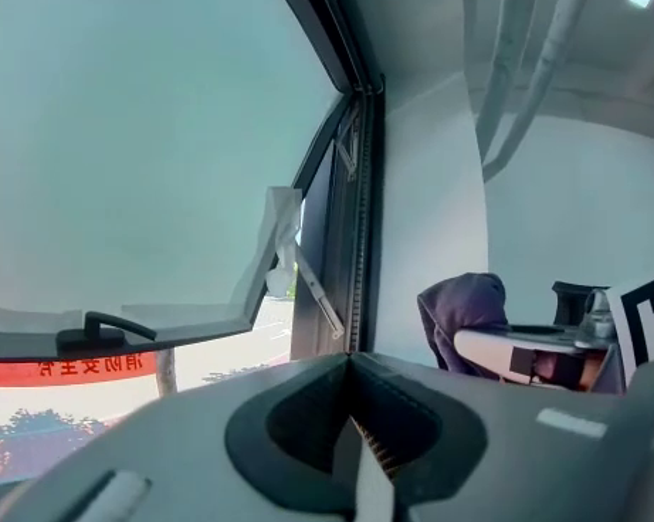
Given 12 inches, is the cloth at <461, 317> nearer the camera than that? Yes or no? Answer: yes
Of the spot at pixel <517, 282> and the spot at pixel <349, 324>, which one is farther from the camera? Answer: the spot at pixel <517, 282>
the depth at the spot at pixel <403, 212>? Answer: 19.4 inches
Please report the distance between the lens and the spot at pixel <446, 234>. Answer: 17.4 inches
How far from the camera would you say the spot at pixel <224, 298> is? Answer: 20.2 inches
What is the true 3D distance from the spot at pixel <388, 143> to the cloth at <461, 317>? Answer: 21.0 inches
Please tell me the depth of the spot at pixel <325, 160> as seen from the camera. Answer: 23.5 inches
Distance of the spot at pixel <403, 212> relative to the spot at pixel <224, 298>? Answer: 19.3 inches
